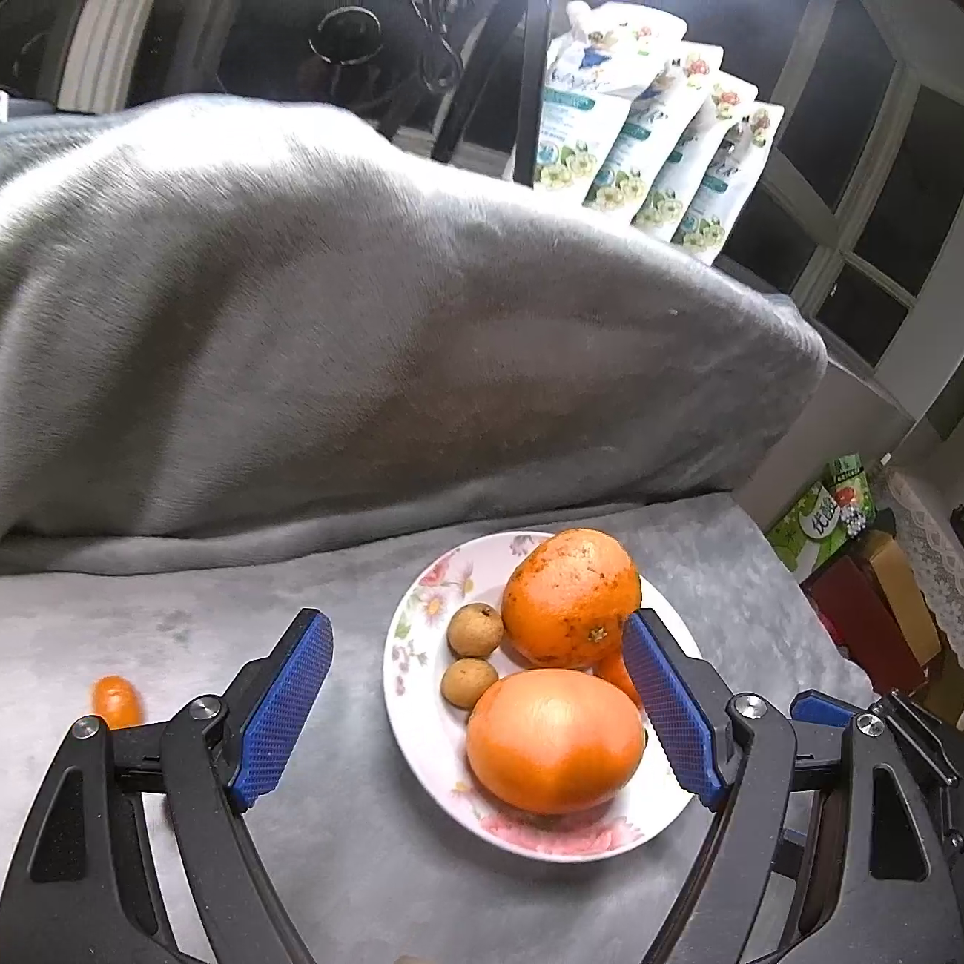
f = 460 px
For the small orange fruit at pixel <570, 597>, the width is 7cm.
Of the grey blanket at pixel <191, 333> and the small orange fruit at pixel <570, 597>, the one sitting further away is the small orange fruit.
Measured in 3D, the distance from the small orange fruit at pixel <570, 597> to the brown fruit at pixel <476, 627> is 4cm.
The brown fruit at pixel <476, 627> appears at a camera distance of 20cm.
